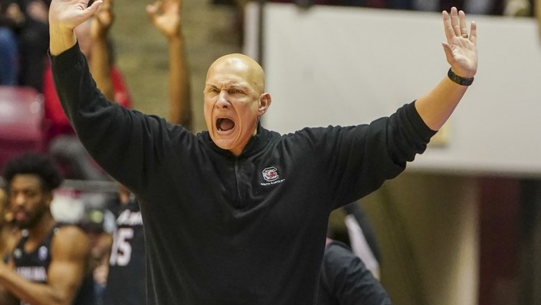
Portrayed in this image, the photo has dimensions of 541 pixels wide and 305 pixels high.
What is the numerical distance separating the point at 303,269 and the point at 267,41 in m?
8.84

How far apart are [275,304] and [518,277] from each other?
10528 mm

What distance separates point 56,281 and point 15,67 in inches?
292

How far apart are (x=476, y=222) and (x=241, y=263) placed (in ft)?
38.6

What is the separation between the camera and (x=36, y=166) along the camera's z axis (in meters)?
11.1

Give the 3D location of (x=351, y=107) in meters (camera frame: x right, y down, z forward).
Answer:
(0.57, -0.32, 15.81)

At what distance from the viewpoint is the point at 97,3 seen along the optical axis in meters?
6.77

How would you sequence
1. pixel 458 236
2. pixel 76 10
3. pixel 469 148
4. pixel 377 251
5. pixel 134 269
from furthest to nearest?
pixel 458 236
pixel 469 148
pixel 377 251
pixel 134 269
pixel 76 10

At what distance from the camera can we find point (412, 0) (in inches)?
640

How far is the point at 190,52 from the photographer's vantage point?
1976 centimetres

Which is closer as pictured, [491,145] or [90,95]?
[90,95]

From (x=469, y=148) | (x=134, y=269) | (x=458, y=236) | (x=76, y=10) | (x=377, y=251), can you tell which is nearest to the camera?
(x=76, y=10)

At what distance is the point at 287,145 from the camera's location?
7.27 m

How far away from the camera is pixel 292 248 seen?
6.91 meters

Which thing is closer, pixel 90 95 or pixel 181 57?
pixel 90 95

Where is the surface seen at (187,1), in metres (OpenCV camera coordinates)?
(-0.78, -1.40, 20.76)

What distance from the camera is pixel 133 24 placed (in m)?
20.9

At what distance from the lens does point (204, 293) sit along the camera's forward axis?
6.76 m

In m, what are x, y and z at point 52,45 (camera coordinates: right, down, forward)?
(-0.64, -0.32, 6.57)

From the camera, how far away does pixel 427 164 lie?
16.0m

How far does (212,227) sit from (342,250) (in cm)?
204

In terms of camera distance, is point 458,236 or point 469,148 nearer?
point 469,148

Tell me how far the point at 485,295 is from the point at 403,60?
307 cm
